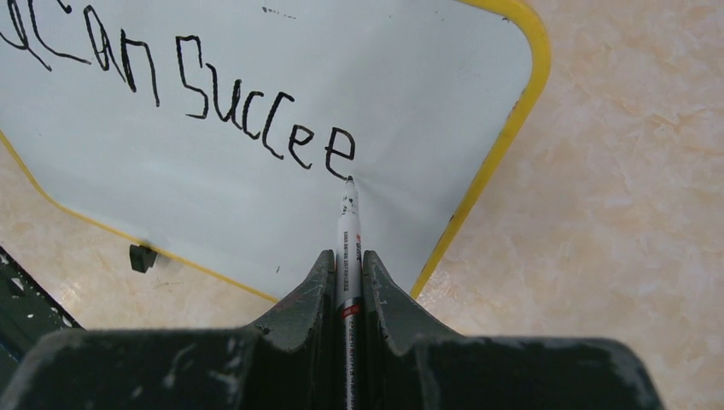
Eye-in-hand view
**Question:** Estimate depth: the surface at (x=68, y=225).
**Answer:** 37.5 centimetres

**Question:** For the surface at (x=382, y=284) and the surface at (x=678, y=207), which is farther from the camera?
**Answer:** the surface at (x=678, y=207)

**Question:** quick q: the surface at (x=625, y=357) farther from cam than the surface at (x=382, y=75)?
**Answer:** no

